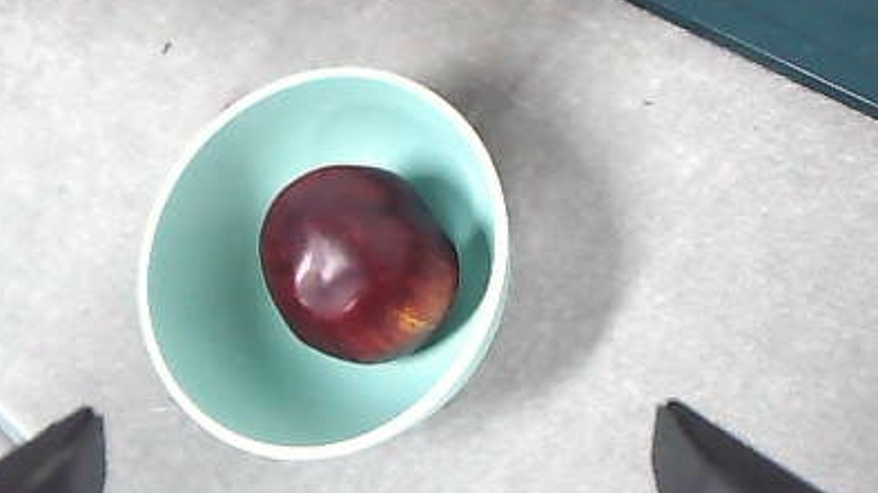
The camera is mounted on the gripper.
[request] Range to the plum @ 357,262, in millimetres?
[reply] about 285 millimetres
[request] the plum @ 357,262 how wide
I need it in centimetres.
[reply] about 5.3 centimetres
